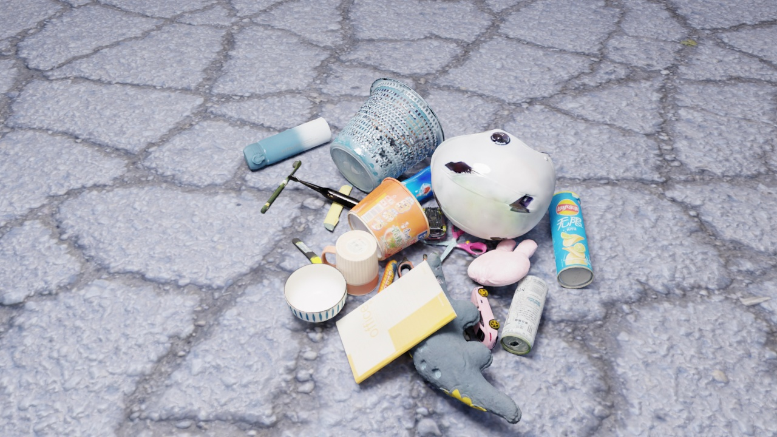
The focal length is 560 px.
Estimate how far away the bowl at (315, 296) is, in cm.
104.9
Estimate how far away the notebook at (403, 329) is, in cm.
97.9
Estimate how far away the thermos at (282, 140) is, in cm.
136.5
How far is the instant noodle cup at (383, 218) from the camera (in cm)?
113.6
